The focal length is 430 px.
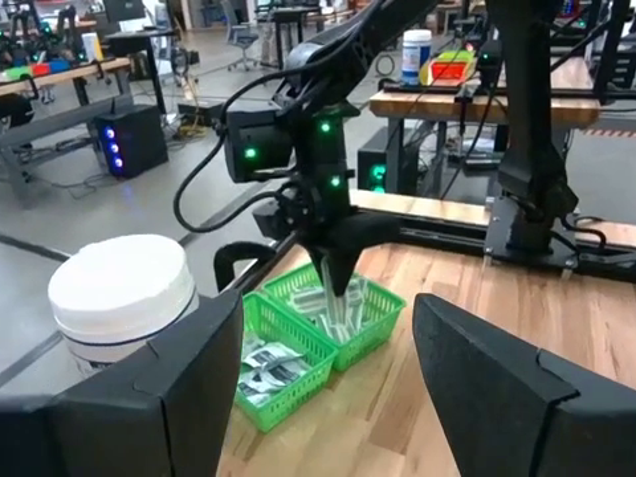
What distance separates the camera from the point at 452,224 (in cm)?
74.7

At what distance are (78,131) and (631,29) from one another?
4.00 m

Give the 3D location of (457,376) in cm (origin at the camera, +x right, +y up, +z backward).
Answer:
(2.7, -2.7, -8.5)

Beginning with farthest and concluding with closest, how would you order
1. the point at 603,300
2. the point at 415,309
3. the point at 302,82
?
the point at 603,300
the point at 302,82
the point at 415,309

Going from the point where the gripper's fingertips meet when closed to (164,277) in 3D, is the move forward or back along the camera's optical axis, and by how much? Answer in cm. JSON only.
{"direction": "forward", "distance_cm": 20.6}

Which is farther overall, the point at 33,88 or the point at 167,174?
the point at 167,174

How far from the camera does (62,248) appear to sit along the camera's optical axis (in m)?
2.51

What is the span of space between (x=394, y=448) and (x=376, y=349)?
13.3cm

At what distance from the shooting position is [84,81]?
3432 millimetres

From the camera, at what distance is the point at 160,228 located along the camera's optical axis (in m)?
2.68

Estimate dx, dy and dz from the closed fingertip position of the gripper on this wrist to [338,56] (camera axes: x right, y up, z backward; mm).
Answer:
(14, 193, -299)

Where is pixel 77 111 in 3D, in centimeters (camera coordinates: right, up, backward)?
(-188.0, 98.8, -325.2)

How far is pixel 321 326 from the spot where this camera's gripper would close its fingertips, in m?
0.41

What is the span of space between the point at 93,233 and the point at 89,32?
1956mm

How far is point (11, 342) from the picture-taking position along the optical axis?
1.82 metres

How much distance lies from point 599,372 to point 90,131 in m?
3.79

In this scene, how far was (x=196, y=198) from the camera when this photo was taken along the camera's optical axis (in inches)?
120.12

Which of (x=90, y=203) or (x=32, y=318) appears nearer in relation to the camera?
(x=32, y=318)

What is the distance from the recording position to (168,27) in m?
4.16

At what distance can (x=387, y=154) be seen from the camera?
5.897 feet

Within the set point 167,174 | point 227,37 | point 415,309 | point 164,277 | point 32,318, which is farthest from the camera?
point 227,37

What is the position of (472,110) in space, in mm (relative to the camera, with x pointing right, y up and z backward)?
(550, 457, -1560)

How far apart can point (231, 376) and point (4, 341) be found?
2.25m

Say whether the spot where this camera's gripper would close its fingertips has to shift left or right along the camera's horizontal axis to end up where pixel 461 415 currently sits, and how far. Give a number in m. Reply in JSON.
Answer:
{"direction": "right", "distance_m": 0.023}

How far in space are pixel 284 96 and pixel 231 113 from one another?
0.06m

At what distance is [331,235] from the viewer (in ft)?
1.47

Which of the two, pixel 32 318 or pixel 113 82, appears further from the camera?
pixel 113 82
